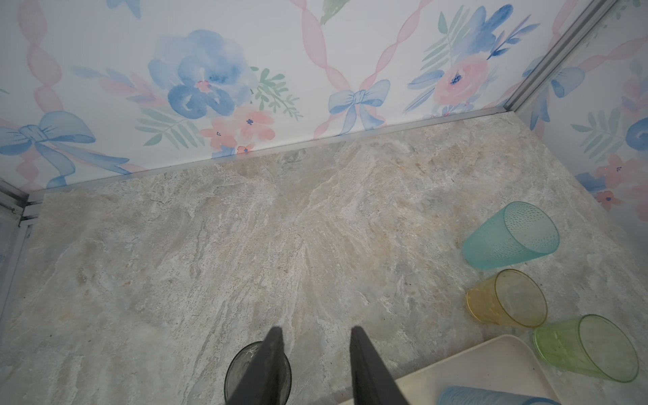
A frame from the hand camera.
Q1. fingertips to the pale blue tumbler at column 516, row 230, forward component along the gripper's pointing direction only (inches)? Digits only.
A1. 8.5

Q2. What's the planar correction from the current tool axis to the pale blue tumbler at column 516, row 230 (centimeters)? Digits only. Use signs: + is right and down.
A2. +28.7, +9.0

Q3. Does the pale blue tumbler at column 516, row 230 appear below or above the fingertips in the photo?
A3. above

